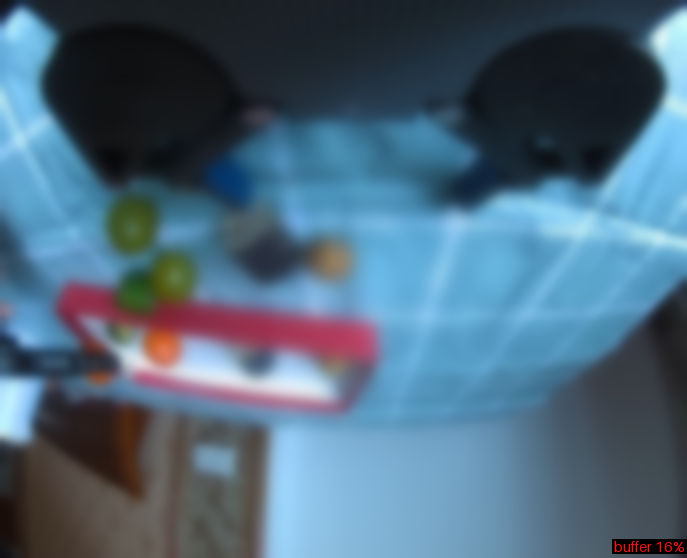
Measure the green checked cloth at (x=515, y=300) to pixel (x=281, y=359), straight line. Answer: ~0.239 meters.
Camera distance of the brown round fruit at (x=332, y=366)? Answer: ~0.282 meters.
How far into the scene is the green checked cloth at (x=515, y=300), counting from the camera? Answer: ~0.236 meters.
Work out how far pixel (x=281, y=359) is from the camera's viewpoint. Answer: ~0.332 meters.
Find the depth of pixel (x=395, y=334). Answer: ~0.284 meters.
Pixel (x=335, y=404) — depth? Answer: ~0.394 meters.
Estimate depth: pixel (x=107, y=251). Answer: ~0.196 meters.
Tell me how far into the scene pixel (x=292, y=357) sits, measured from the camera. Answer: ~0.326 meters.
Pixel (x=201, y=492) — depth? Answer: ~0.803 meters.
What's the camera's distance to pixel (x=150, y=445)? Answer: ~1.020 meters.
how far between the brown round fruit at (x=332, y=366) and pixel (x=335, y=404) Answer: ~0.138 meters.
